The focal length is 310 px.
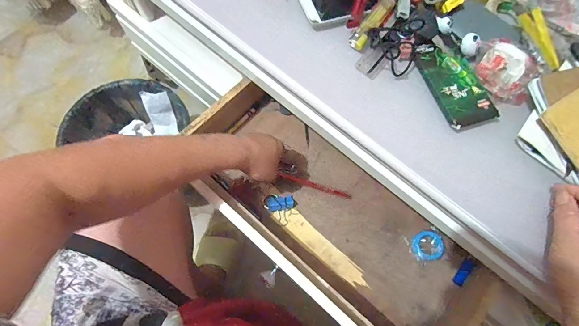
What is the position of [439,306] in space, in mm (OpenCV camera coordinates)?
(235, 226, 470)

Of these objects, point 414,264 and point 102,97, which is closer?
point 414,264

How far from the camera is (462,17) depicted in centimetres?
40.6

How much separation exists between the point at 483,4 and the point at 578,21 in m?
0.128

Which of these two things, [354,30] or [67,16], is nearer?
[354,30]

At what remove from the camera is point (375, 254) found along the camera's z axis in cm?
50.6

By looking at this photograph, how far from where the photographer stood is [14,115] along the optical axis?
0.946 m

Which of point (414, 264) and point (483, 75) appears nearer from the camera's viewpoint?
point (483, 75)

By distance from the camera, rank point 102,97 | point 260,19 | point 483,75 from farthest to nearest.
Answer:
point 102,97
point 260,19
point 483,75

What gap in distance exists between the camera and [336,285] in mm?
483

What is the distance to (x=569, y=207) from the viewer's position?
285 mm

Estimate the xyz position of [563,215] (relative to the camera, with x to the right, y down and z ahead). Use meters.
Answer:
(0.268, 0.052, 0.286)

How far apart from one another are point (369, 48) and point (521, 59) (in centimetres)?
17.0

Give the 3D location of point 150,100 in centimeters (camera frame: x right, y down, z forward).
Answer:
(-29.2, -13.2, 67.2)

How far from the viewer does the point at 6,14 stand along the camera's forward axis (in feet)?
3.473

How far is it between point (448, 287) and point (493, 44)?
36.0 centimetres

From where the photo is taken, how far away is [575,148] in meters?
0.315

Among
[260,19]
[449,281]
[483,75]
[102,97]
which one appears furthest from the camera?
[102,97]

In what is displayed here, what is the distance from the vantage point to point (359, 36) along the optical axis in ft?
1.247

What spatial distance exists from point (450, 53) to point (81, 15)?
3.628 ft

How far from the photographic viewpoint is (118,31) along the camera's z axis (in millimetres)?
990

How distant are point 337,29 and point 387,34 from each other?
0.063 meters

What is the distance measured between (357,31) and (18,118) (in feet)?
3.432
